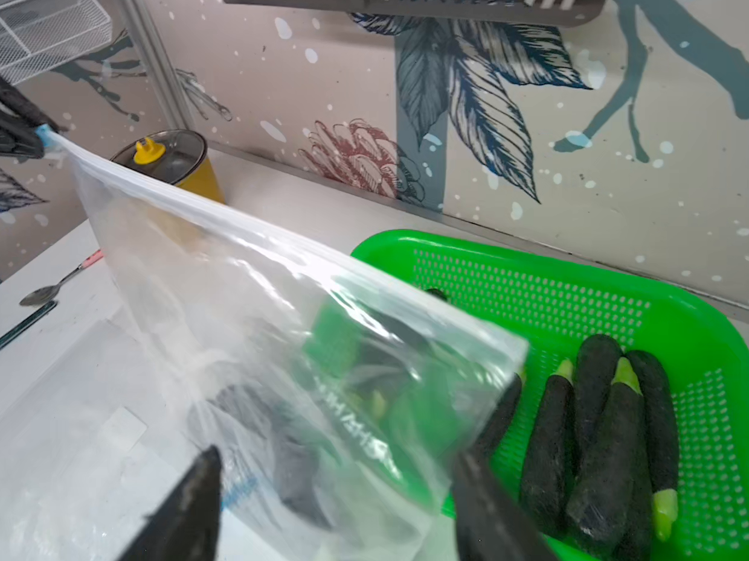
Operator: lateral offset of the green basket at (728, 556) from the gripper fingers?
Robot: 277 mm to the right
Operator: From the camera, how far is the green basket?
Robot: 289 mm
